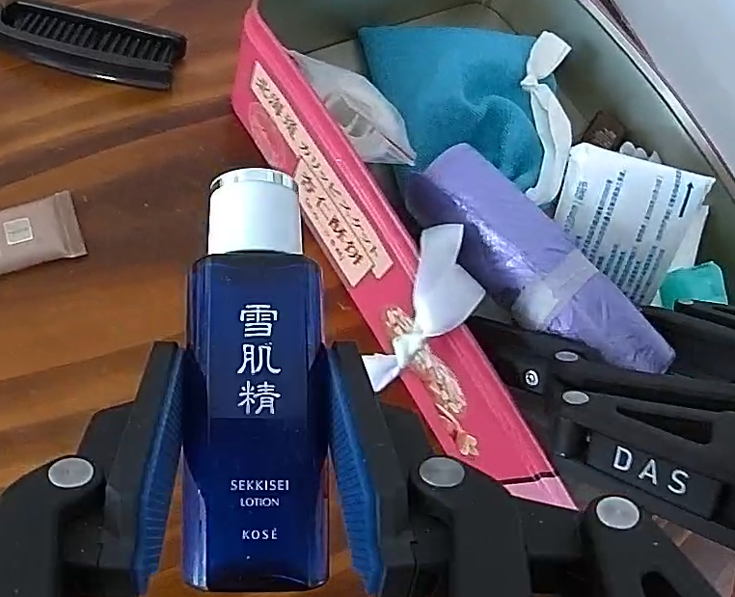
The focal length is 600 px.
(1) I want to know how far the spot at column 455, row 354 is from the camera. Report lengths in cm. Round it. Reply in plain English.
Solution: The photo places the spot at column 455, row 354 at a depth of 18 cm.
(2) I want to know how far the spot at column 293, row 436 is from the camera. Report lengths in cm. Round it. Reply in plain English.
Solution: The photo places the spot at column 293, row 436 at a depth of 11 cm.
(3) I want to know how far the spot at column 719, row 439 is from the camera. Report lengths in cm. Round it. Reply in plain English.
Solution: The photo places the spot at column 719, row 439 at a depth of 12 cm.
